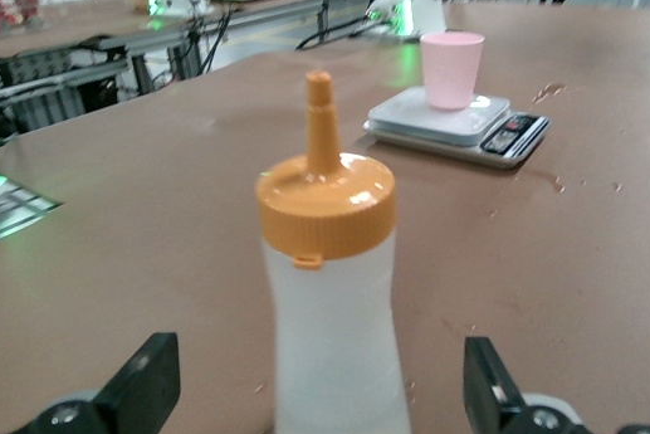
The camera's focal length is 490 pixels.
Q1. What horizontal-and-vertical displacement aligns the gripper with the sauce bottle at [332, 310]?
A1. right 2 mm, up 4 mm

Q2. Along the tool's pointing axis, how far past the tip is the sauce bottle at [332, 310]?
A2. approximately 19 mm

